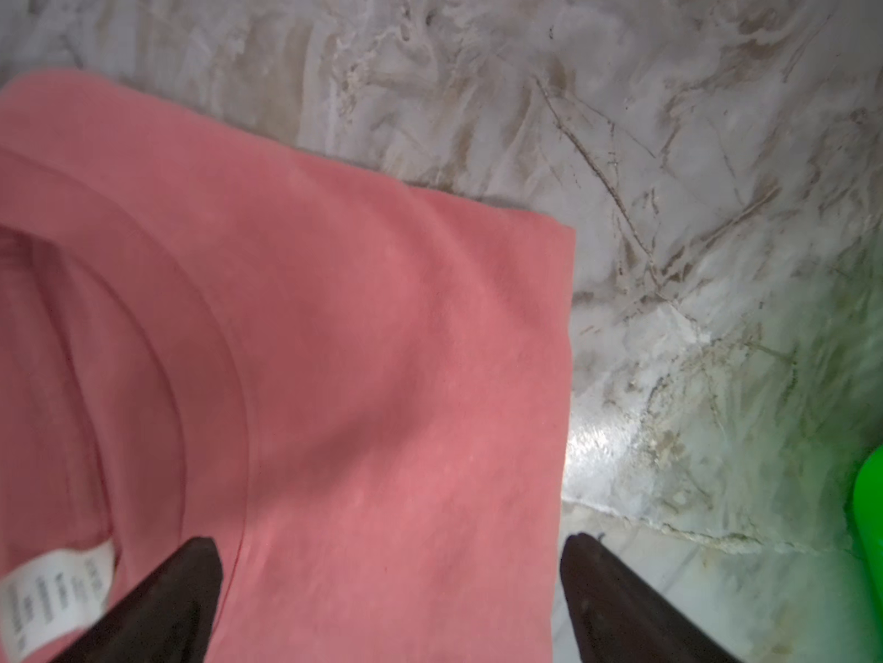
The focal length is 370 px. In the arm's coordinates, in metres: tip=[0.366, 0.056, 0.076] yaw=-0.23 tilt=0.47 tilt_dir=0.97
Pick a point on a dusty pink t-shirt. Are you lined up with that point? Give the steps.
Dusty pink t-shirt: at (196, 332)
Going straight down, the gripper lands at: (374, 483)
Offset right in the image ~ -0.060 m
Offset up in the image ~ 0.053 m
Image right, in the arm's axes = (cos(yaw), sin(yaw)) = (cos(-0.23), sin(-0.23)) = (0.974, -0.228)
Image up, in the arm's axes = (-sin(yaw), cos(yaw)) = (0.228, 0.974)
Move = offset right * image right + offset up * image up = -0.060 * (0.974, -0.228) + 0.053 * (0.228, 0.974) = (-0.046, 0.065) m
Goal = tip + move = (0.366, 0.056) + (-0.046, 0.065) = (0.320, 0.121) m
Distance to move = sqrt((-0.046)**2 + 0.065**2) = 0.080 m
Lined up (within 0.02 m)? 0.080 >= 0.02, so no
